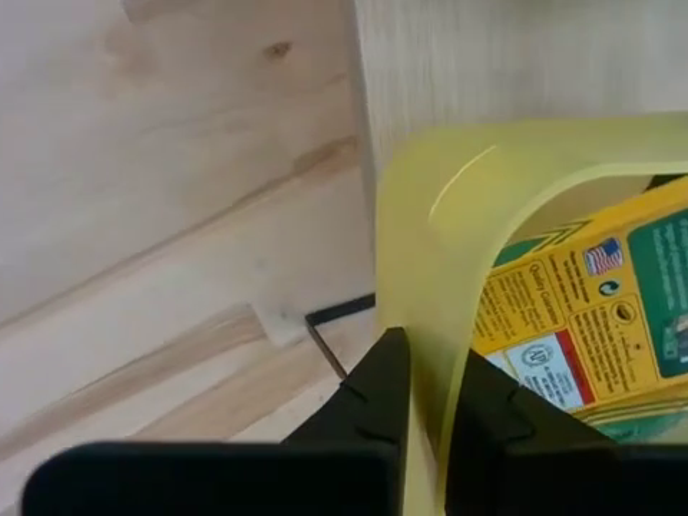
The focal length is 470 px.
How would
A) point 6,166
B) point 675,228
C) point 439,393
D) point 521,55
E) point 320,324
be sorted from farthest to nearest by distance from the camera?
1. point 320,324
2. point 6,166
3. point 521,55
4. point 675,228
5. point 439,393

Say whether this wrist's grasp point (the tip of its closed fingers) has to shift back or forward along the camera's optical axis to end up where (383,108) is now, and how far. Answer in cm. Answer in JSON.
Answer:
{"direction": "forward", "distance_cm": 5.7}

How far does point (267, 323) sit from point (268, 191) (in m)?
0.09

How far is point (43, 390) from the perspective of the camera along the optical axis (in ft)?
0.91

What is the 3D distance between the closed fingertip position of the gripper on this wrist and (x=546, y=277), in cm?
5.9

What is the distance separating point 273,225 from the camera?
0.993 ft

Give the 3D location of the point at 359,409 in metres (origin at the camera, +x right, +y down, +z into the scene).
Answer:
(0.002, 0.021, 0.066)

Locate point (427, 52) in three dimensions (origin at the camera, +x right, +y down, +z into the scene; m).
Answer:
(0.030, -0.074, 0.165)

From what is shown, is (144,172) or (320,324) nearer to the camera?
(144,172)

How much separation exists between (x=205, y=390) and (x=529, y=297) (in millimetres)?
239

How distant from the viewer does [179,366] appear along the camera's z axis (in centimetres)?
30.3

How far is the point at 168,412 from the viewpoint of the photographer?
0.31m

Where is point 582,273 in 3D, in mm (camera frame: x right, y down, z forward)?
(75, 5, 141)

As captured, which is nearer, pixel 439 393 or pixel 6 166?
pixel 439 393

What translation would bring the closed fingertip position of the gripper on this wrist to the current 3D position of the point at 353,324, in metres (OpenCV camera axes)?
(-0.010, 0.030, 0.239)

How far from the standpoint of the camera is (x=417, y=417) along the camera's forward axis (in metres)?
0.09

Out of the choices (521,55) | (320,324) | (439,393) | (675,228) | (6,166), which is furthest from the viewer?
(320,324)

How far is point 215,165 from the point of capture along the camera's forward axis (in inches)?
11.03

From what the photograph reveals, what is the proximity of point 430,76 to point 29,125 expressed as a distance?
204 millimetres

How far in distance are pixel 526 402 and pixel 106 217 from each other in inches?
10.19

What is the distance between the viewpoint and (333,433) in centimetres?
6.0

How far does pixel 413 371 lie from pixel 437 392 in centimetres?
1.5

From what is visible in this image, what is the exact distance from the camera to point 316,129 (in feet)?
0.98

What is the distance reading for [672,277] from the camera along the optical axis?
141 millimetres

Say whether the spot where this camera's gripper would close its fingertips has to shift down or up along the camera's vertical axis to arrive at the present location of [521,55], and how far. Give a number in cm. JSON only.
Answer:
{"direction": "up", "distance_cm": 9.9}

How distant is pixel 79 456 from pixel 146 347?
0.915ft

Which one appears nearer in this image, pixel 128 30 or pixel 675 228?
pixel 675 228
